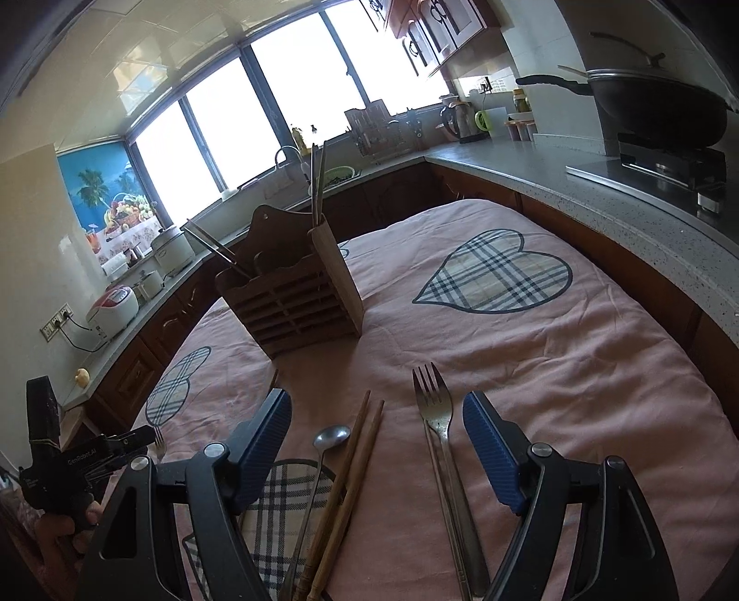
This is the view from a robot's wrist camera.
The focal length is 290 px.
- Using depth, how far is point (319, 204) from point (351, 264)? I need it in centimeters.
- Around 21 centimeters
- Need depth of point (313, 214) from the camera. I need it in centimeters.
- Around 29 centimeters
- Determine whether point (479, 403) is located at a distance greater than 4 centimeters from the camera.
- Yep
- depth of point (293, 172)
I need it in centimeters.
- Around 164 centimeters
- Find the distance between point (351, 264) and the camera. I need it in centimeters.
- Around 50 centimeters
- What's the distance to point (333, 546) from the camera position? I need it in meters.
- Around 0.14 meters
